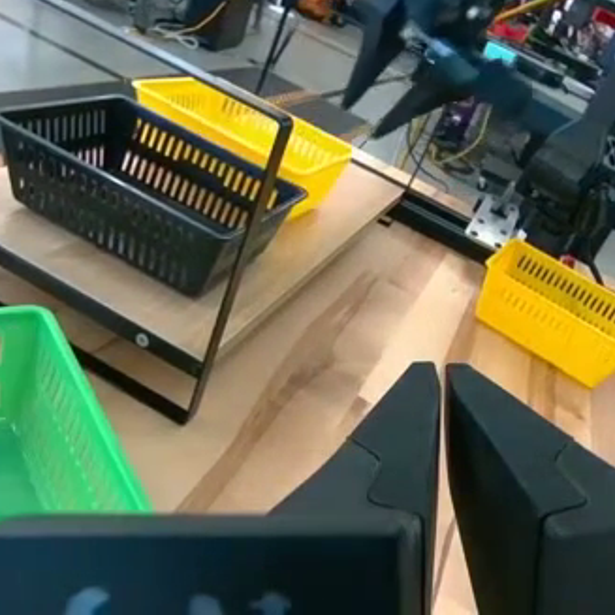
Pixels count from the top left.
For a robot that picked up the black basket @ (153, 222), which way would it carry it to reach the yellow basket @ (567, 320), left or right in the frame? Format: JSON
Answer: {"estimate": "right"}
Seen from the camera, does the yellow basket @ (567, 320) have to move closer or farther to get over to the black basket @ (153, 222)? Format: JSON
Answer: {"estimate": "closer"}
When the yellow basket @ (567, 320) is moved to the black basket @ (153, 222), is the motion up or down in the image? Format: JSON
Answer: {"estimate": "up"}
